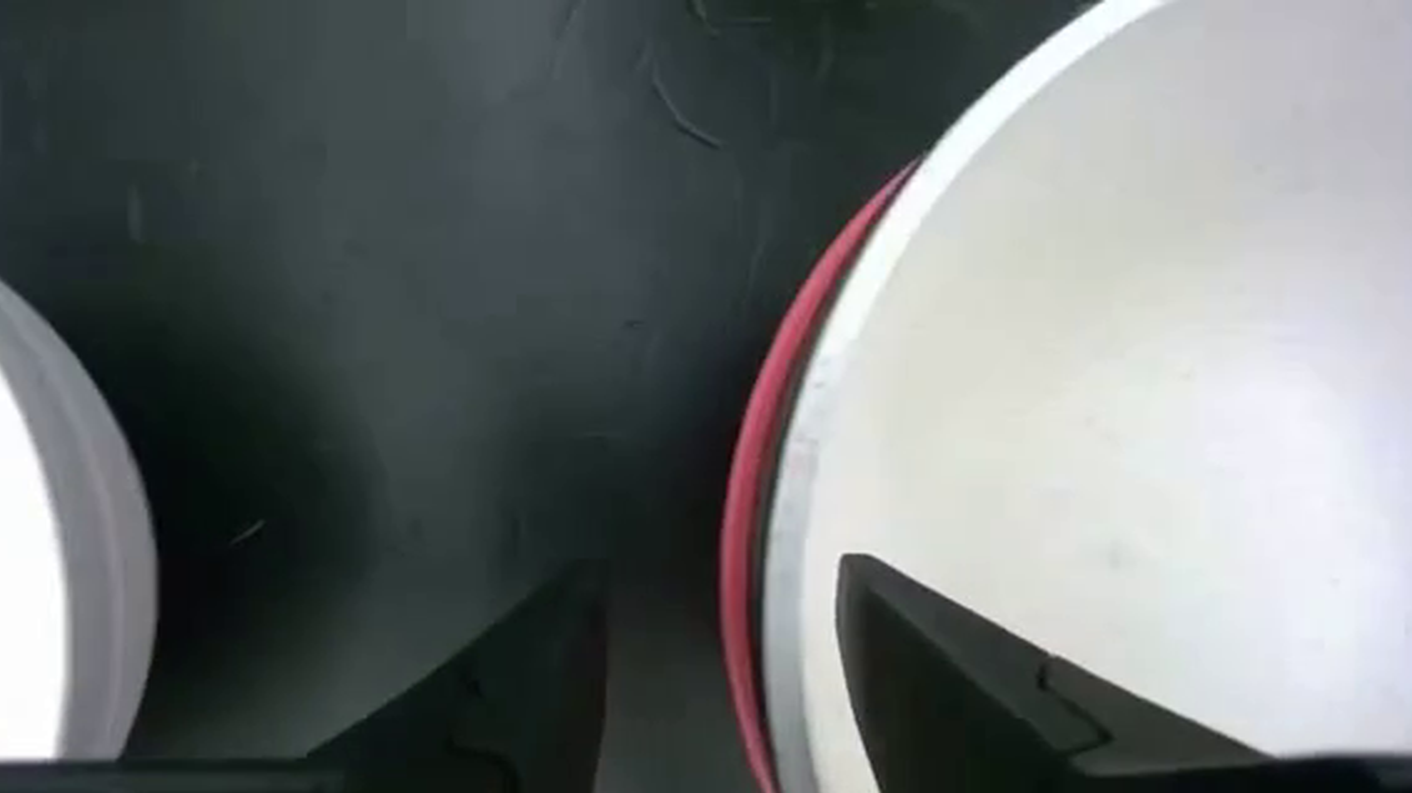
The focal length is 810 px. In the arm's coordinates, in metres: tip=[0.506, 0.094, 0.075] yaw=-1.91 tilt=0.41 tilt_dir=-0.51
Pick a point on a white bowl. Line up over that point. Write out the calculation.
White bowl: pixel (1, 539)
Going straight down, the gripper lands at: (676, 562)
Gap right in the picture ≈ -0.092 m
Gap up in the picture ≈ 0.009 m
Picture right, in the arm's axes = (cos(yaw), sin(yaw)) = (cos(-1.91), sin(-1.91)) = (-0.333, -0.943)
Picture up, in the arm's axes = (-sin(yaw), cos(yaw)) = (0.943, -0.333)
Move = gap right · picture right + gap up · picture up = -0.092 · (-0.333, -0.943) + 0.009 · (0.943, -0.333) = (0.039, 0.084) m
Target = tip + move = (0.506, 0.094) + (0.039, 0.084) = (0.545, 0.178) m
Length of the move = √(0.039² + 0.084²) = 0.093 m
Already lined up (within 0.02 m)? 0.093 ≥ 0.02, so no
